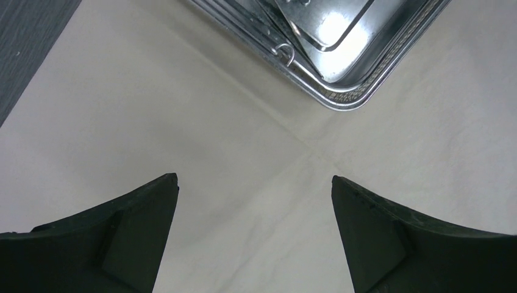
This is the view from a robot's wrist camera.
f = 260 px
1. Please report the distance between the fingertips and the shiny steel tray at <335, 43>.
(1) 3.5 inches
(2) 1.8 inches
(3) 0.9 inches
(4) 7.0 inches
(4) 7.0 inches
